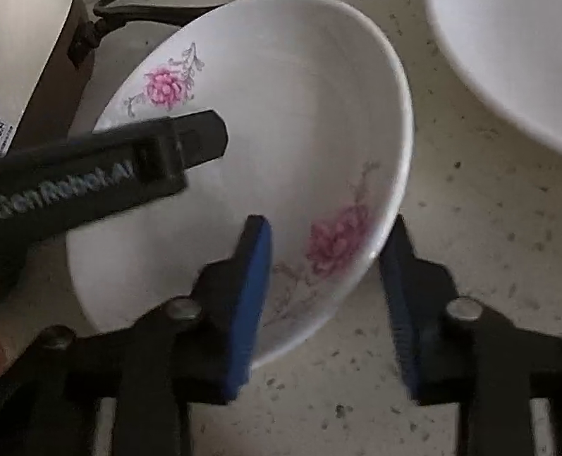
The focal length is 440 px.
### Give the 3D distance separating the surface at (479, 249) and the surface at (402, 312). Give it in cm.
5.9 centimetres

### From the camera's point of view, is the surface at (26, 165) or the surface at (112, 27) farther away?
the surface at (112, 27)

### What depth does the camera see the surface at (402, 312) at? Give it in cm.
9.4 centimetres

